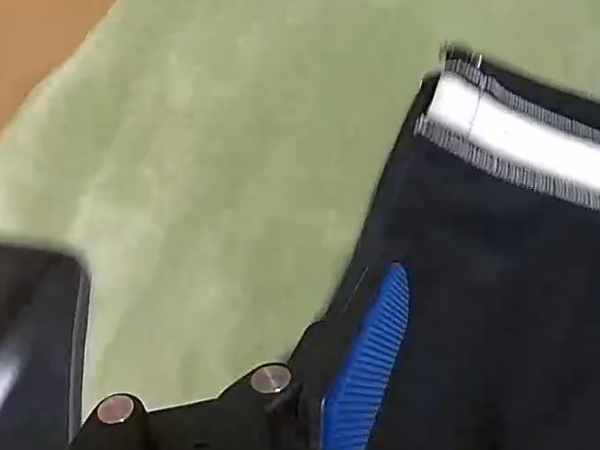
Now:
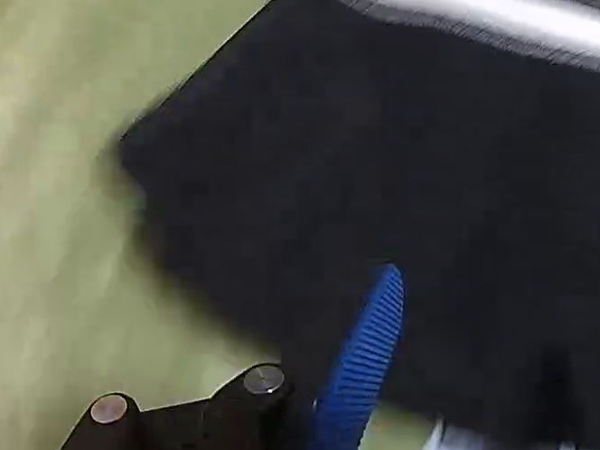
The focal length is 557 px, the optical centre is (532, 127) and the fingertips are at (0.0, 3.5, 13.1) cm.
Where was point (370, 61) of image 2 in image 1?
[484, 222]
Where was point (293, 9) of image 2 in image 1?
[415, 166]
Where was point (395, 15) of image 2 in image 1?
[509, 175]
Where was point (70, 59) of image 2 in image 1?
[191, 187]
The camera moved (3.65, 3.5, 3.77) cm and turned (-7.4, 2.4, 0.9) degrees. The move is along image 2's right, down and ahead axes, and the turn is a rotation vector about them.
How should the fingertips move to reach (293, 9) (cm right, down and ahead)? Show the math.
Same point in image 1: (415, 166)
Lens distortion: too large to triangulate
Depth ≈ 21.2 cm
Right of the camera ≈ -9.9 cm
Down from the camera ≈ -4.9 cm
From the fingertips = (right, down, depth) − fingertips = (-9.9, -4.9, 21.2) − (0.0, 3.5, 13.1) = (-9.9, -8.4, 8.1) cm
Between the fingers? no
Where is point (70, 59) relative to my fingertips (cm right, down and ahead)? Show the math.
Same point in image 1: (191, 187)
Lens distortion: too large to triangulate
Depth ≈ 17.9 cm
Right of the camera ≈ -20.1 cm
Down from the camera ≈ -3.0 cm
From the fingertips = (right, down, depth) − fingertips = (-20.1, -3.0, 17.9) − (0.0, 3.5, 13.1) = (-20.1, -6.5, 4.8) cm
Between the fingers? no
